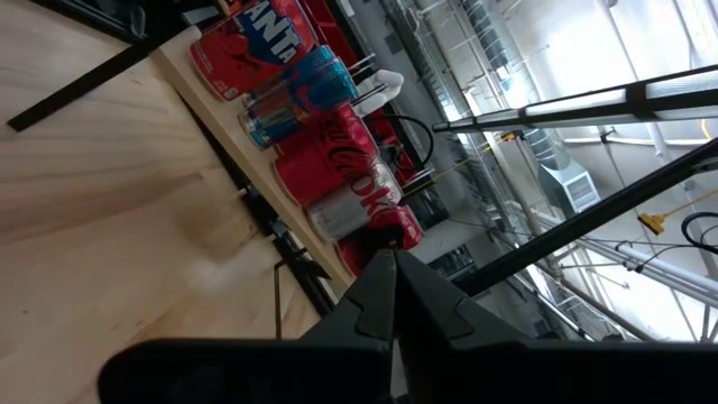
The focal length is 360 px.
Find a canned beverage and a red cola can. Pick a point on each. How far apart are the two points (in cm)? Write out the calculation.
Canned beverage: pixel (344, 211), depth ≈ 46.6 cm
Red cola can: pixel (332, 146), depth ≈ 42.7 cm
Gap across the image ≈ 7.8 cm
Depth gap = 46.6 - 42.7 = 3.9 cm
Straight-line distance = √(gap across the image² + depth gap²) = √(7.8² + 3.9²) = 8.7 cm
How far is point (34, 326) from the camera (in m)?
0.246
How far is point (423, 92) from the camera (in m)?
3.384
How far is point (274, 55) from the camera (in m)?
0.359
